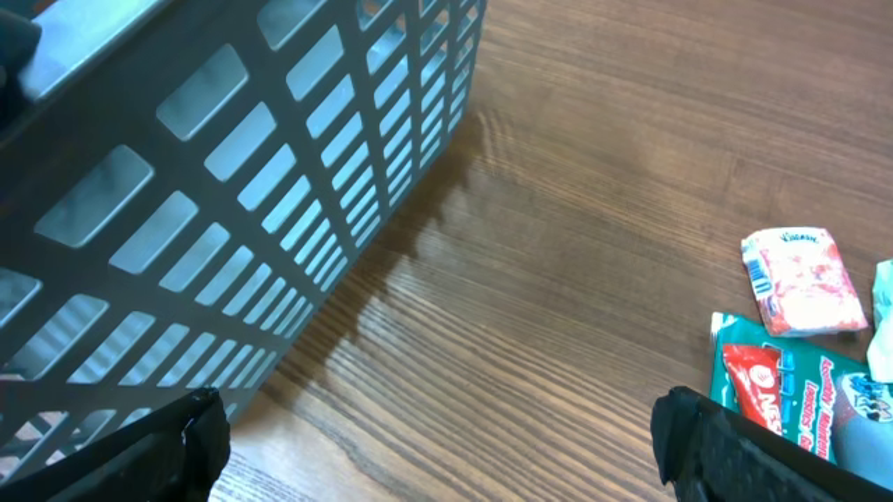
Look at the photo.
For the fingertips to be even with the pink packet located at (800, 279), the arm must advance 0.198 metres.
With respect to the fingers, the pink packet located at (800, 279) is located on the right.
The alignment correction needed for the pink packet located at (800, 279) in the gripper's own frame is 0.242 metres to the right and 0.080 metres down.
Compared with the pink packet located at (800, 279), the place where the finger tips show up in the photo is lower.
